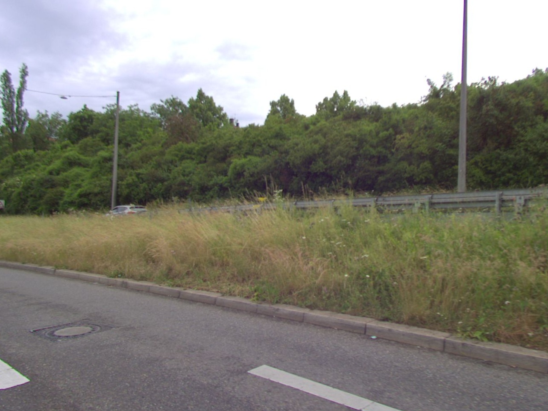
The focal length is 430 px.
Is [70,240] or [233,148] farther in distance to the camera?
[233,148]

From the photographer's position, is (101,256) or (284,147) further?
(284,147)

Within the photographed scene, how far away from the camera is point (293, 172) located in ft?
97.5

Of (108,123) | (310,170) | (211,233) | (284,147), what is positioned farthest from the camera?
(108,123)

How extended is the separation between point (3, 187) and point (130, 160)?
58.1 feet

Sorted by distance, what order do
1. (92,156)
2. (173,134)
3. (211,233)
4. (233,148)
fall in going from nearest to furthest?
1. (211,233)
2. (233,148)
3. (173,134)
4. (92,156)

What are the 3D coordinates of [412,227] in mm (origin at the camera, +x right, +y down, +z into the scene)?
(2517, 390, 7597)

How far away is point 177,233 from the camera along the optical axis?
11.1 meters

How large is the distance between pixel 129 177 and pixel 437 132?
88.3ft

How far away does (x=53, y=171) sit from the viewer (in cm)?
5057

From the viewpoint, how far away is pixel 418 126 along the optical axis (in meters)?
25.0

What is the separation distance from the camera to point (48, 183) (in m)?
48.5

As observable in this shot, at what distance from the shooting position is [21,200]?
50.5m

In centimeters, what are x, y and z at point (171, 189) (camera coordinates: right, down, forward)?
(-861, -135, 3657)

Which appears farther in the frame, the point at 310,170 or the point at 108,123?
the point at 108,123

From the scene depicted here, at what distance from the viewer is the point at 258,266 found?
810cm

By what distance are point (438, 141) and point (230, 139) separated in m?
19.8

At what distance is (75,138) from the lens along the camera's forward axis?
72649 millimetres

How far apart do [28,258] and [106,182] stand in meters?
31.4

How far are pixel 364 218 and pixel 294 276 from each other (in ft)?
9.75

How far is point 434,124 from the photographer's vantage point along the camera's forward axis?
23150 millimetres

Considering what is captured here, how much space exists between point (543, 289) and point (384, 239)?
315 cm

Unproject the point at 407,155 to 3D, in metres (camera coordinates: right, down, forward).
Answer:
(7.88, -2.86, 24.74)
